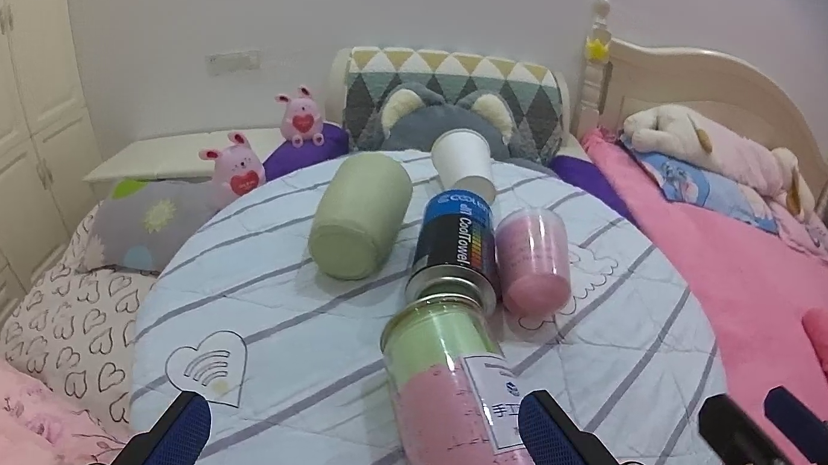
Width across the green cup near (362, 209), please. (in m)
About 0.068 m.

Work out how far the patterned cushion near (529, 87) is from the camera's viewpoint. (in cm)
About 90.3 cm.

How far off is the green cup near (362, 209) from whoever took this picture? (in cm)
About 28.5 cm.

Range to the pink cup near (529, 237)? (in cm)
About 26.0 cm.

